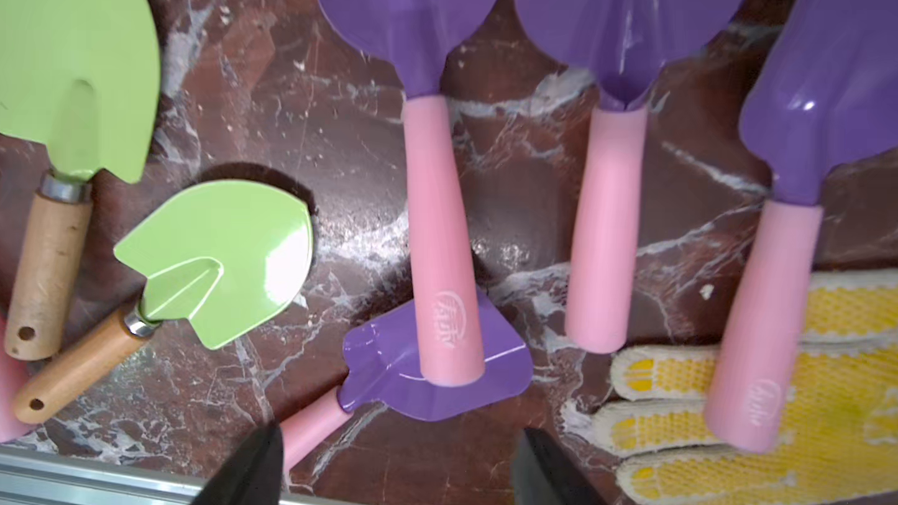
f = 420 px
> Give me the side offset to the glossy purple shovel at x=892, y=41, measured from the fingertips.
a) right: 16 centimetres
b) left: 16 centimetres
a
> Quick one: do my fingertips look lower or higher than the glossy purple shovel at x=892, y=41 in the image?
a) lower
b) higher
a
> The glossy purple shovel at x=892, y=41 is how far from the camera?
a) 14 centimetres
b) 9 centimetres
a
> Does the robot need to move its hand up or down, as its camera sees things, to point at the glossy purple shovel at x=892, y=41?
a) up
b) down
a
